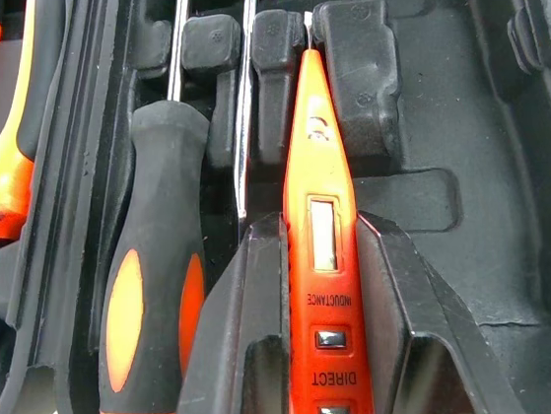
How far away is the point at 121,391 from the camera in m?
0.093

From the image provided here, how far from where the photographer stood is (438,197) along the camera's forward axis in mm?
116

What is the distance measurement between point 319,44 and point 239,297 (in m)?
0.087

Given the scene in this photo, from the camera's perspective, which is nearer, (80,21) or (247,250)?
(247,250)

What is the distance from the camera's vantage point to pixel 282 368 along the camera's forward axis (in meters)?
0.061

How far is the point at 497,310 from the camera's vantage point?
4.21 inches

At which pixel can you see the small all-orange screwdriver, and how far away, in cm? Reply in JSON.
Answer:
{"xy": [316, 225], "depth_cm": 8.9}

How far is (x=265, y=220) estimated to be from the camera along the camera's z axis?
0.092 m

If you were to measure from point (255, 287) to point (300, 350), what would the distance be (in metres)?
0.019

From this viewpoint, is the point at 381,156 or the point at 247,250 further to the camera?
the point at 381,156

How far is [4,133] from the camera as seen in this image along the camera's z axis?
0.413 feet

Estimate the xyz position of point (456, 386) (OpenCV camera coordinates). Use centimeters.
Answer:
(2.6, 2.6, 5.4)

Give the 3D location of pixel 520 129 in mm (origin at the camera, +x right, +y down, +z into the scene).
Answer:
(73, -23, 112)

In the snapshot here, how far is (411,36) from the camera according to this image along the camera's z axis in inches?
5.12

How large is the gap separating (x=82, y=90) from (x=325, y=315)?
10.4cm

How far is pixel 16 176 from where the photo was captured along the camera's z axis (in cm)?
12.2

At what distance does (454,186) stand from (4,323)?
5.73 inches

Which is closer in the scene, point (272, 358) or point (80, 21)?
point (272, 358)
